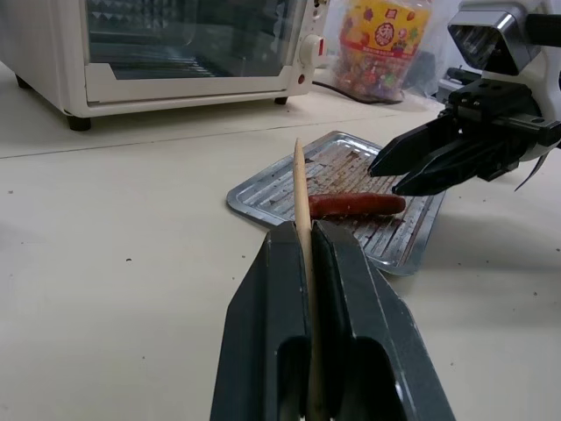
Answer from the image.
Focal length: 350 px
measured depth of the reddish-brown sausage located at x=354, y=204 (mm): 256
depth to the wooden skewer located at x=299, y=188 (mm): 122
which nearer the spot at pixel x=374, y=282 vs the spot at pixel x=386, y=59: spot at pixel x=374, y=282
sensor-to-spot at pixel x=74, y=19 distance (mm): 261
measured depth of the spot at pixel x=512, y=133 (mm): 214
